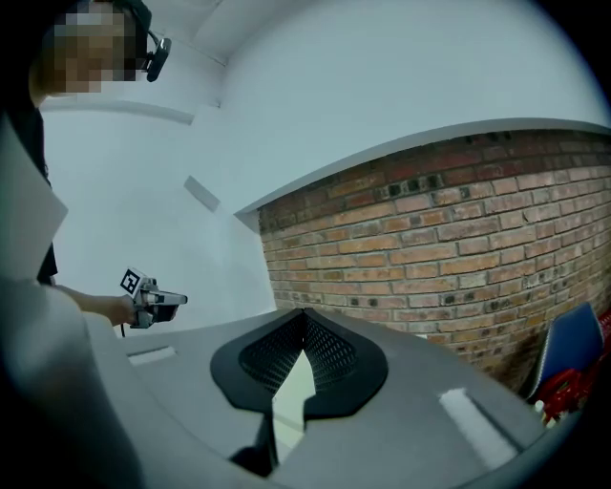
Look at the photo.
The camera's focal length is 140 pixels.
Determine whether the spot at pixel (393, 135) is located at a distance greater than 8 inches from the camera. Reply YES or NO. YES
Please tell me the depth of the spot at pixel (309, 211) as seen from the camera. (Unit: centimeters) 64.9
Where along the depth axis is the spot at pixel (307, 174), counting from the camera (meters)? 0.461
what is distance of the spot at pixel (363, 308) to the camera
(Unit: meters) 0.554
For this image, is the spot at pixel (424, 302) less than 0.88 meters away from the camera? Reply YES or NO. YES
